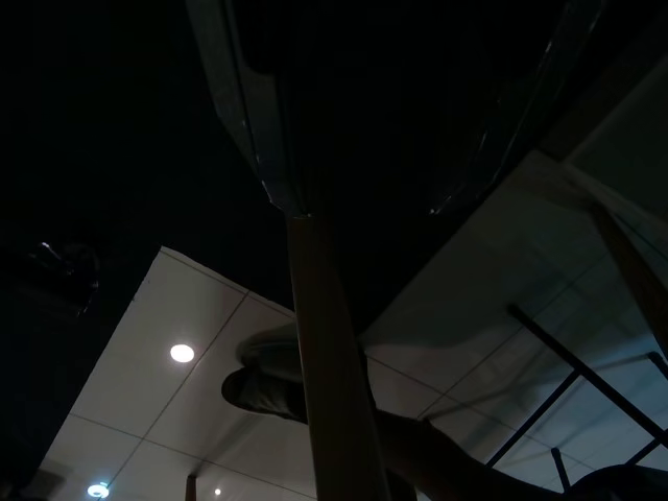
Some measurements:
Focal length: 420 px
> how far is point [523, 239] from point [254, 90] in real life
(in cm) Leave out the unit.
89.4
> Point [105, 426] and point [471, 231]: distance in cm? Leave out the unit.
100.4
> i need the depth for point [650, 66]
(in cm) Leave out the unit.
63.1
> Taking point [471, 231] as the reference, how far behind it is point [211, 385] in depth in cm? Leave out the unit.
16.0
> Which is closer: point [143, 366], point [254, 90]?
point [254, 90]
